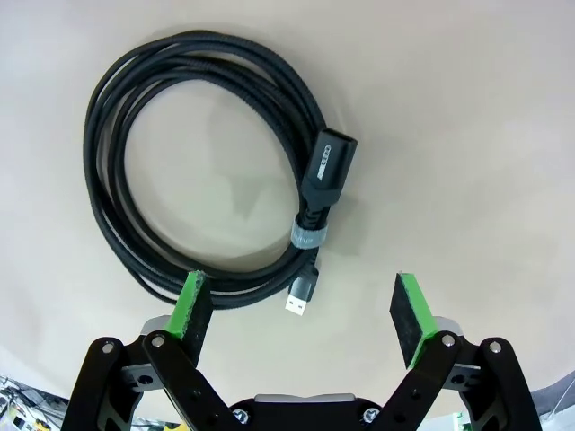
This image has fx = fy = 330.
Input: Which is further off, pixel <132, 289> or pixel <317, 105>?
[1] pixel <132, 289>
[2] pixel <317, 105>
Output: 1
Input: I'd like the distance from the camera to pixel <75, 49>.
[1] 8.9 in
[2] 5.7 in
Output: 2
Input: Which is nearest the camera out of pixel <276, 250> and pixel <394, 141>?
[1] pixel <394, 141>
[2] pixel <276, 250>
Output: 1
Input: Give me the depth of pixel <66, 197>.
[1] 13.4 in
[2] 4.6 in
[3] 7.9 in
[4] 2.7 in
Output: 3
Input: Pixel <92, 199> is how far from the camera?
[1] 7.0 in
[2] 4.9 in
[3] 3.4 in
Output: 1
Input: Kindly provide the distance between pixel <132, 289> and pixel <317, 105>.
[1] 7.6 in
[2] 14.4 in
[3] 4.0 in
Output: 1
